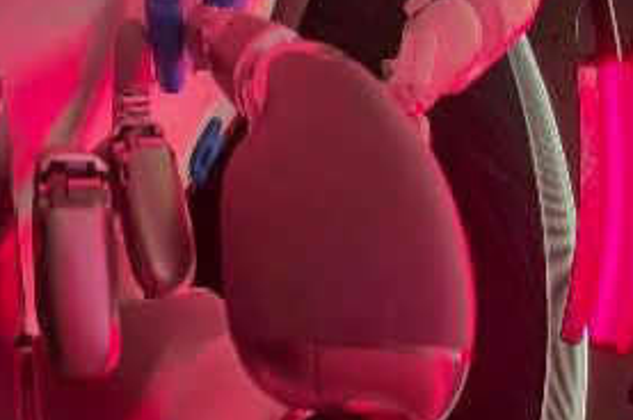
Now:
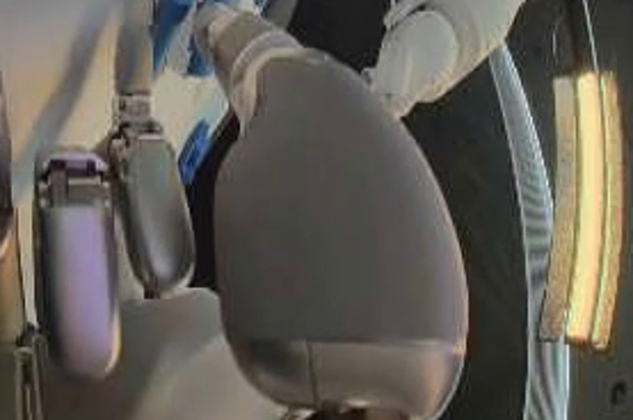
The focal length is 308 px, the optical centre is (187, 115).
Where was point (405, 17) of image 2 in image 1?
[427, 3]
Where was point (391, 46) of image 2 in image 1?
[413, 35]
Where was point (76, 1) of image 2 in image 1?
out of view
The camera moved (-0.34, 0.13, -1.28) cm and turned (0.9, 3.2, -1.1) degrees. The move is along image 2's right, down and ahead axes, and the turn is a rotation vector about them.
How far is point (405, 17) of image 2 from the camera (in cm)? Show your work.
Same point in image 1: (427, 3)
Lens distortion: too large to triangulate
Depth by eye: about 32.1 cm
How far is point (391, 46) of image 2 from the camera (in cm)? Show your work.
Same point in image 1: (413, 35)
Lens distortion: too large to triangulate
Depth by eye: about 32.1 cm
